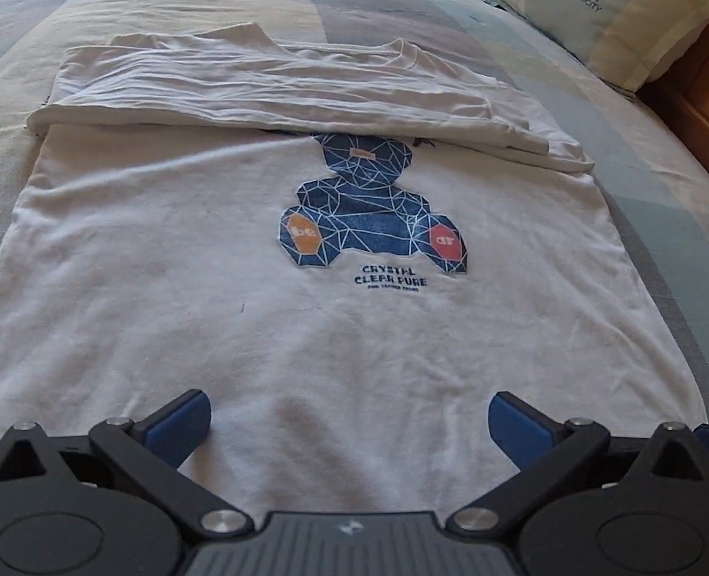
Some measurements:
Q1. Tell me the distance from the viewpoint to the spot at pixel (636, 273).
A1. 0.276 m.

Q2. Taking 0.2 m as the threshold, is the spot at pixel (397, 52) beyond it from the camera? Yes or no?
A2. Yes.

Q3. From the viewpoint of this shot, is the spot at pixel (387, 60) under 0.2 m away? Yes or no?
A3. No.

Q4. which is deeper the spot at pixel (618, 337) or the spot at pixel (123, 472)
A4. The spot at pixel (618, 337).

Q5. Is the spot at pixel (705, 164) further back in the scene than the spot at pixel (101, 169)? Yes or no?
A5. Yes.

